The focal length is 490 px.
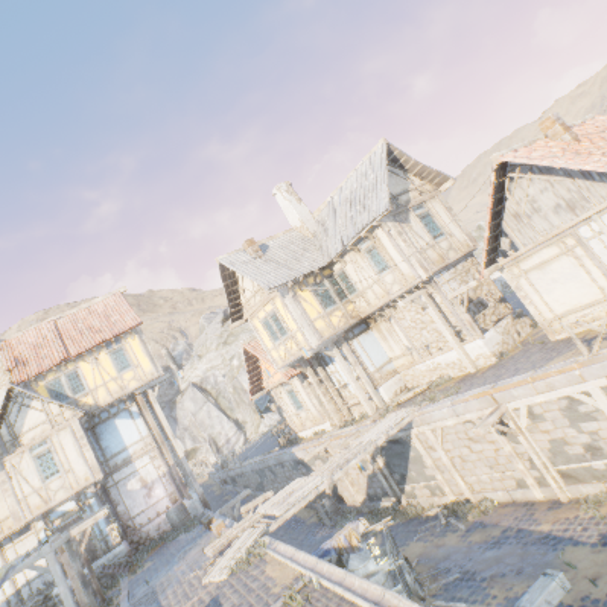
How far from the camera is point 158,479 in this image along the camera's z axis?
83.0 feet

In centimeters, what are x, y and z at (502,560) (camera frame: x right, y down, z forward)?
(514, 665, 1444)

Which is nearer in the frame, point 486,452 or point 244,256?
point 486,452

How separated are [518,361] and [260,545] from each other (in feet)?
34.1

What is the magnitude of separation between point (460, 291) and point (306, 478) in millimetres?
9076

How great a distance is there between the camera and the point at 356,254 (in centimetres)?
2221

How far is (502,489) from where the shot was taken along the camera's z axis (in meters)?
17.3

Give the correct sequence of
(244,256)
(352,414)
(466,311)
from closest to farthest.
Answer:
(466,311)
(244,256)
(352,414)

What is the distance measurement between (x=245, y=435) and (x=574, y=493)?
159 feet

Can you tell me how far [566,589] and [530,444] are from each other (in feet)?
28.9

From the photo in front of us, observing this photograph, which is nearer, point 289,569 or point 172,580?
point 289,569

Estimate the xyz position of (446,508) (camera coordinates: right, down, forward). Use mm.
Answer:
(5007, 7239, 19259)

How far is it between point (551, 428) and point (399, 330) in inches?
344

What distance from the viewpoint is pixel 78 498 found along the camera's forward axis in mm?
22874

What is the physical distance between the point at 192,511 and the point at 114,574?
475 centimetres

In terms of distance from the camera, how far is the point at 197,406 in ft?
205

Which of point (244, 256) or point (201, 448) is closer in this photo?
point (244, 256)

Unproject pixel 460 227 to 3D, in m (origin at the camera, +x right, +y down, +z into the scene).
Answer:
(6.86, -3.50, 22.21)

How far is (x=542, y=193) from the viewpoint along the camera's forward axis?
1579 cm

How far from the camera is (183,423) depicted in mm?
61904

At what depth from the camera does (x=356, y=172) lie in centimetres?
2268

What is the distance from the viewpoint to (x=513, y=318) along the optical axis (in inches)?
838

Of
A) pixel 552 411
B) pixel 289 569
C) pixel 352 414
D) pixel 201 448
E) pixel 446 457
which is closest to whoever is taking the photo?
pixel 289 569
